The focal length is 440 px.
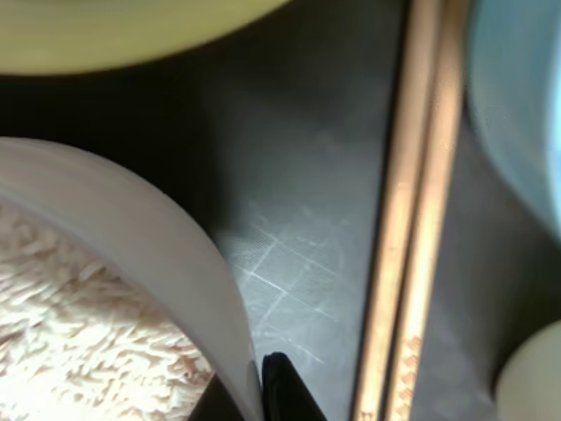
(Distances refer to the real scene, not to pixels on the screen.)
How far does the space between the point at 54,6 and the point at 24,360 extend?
0.089 metres

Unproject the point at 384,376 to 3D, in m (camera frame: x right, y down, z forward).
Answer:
(0.034, 0.055, 0.145)

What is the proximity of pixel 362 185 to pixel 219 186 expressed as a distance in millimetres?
39

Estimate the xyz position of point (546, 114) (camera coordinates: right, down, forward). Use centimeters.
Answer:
(4.3, -1.5, 7.2)

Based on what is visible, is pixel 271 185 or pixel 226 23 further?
pixel 271 185

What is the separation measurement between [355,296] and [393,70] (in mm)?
66

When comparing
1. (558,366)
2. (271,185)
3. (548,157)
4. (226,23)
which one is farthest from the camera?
(558,366)

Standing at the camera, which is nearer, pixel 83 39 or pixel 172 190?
pixel 83 39

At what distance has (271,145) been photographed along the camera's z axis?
0.113 metres

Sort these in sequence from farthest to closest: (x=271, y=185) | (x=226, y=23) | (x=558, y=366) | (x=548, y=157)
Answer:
(x=558, y=366)
(x=271, y=185)
(x=226, y=23)
(x=548, y=157)

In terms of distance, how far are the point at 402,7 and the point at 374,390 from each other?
116 millimetres

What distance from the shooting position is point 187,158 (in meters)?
0.110

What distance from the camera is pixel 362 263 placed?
0.429 feet

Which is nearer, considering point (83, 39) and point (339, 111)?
point (83, 39)

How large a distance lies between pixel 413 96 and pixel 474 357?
0.096 m

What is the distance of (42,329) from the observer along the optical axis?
0.109 meters

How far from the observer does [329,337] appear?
140 millimetres

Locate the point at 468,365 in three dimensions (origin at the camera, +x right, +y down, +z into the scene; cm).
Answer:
(6.5, 5.4, 15.3)

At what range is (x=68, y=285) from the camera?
10.7 cm

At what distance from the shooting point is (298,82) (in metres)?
0.108

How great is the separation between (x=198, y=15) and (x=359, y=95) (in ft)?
0.144

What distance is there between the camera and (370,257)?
0.428 feet

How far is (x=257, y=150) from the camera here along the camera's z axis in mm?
113
